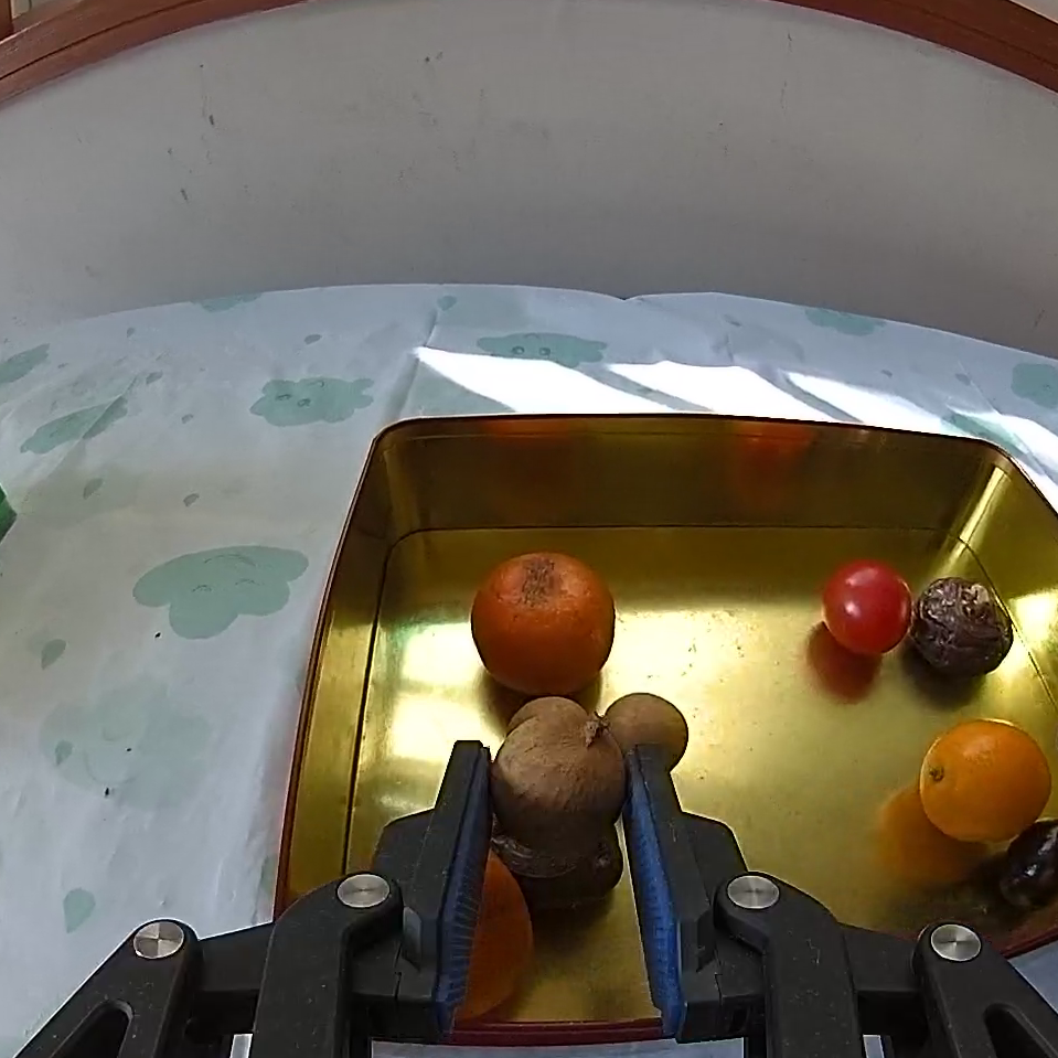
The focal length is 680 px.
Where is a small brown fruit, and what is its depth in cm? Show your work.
Pixel: (639, 716)
Edge pixels: (607, 710), (687, 741)
Size in the image = √((687 - 607)² + (741 - 710)²) = 86 px
Real size ≈ 2.2 cm
Distance from the camera = focal length × real size / size in the image = 680 × 2.2 / 86 = 17.4 cm
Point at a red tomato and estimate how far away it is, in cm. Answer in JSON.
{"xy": [866, 597], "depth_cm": 19.8}
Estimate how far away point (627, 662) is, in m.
0.210
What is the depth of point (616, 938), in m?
0.150
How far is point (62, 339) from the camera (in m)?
0.388
